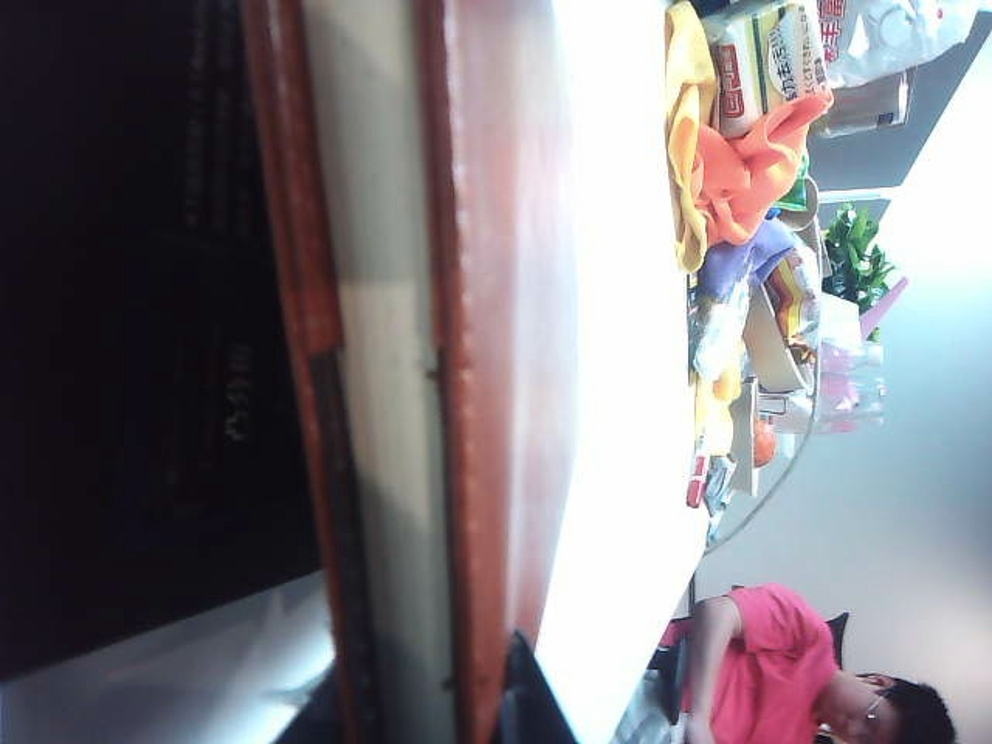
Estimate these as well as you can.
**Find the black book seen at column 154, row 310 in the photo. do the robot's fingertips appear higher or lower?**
lower

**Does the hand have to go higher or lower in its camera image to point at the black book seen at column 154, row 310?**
up

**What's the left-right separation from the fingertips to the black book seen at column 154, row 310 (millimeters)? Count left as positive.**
+53

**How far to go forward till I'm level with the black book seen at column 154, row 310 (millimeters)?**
47

